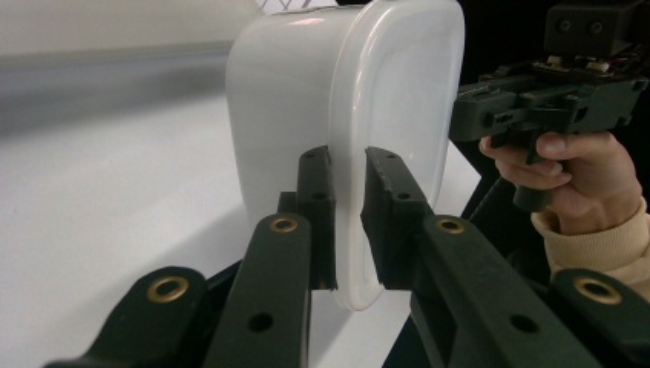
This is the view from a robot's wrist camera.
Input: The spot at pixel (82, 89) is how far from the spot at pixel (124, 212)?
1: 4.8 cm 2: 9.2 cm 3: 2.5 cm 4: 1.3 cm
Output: 2
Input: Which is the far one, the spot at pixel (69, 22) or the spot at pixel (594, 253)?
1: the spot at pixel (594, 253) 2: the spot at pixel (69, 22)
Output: 1
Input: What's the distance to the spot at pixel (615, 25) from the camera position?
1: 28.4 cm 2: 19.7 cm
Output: 2
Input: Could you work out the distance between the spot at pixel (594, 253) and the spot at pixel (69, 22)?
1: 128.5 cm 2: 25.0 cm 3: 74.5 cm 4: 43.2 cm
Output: 4
